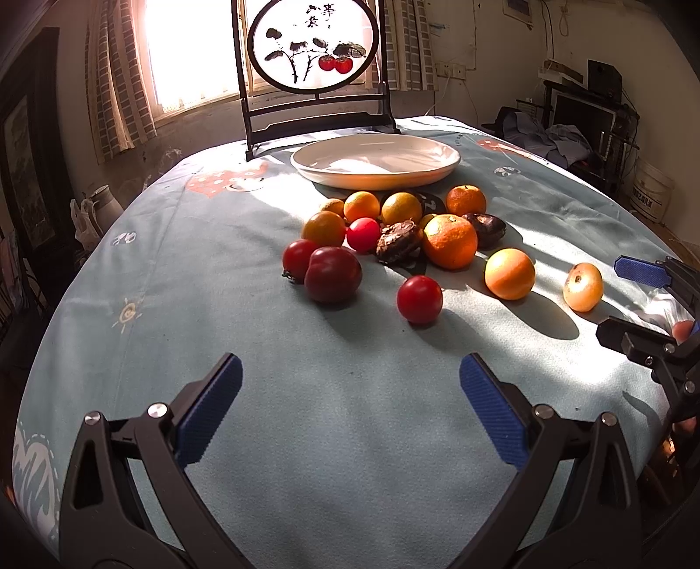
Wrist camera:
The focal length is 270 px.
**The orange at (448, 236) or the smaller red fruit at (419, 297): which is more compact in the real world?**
smaller red fruit

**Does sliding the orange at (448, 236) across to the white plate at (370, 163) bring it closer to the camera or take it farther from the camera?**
farther

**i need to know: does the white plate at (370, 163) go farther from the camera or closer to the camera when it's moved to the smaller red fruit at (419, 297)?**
closer

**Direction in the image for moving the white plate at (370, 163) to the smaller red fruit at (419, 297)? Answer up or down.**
down

